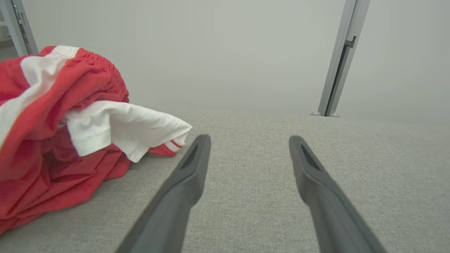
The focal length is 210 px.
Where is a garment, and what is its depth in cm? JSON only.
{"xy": [57, 93], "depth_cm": 15.2}
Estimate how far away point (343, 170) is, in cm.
28.3
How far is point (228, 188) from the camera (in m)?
0.244
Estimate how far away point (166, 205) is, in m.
0.067
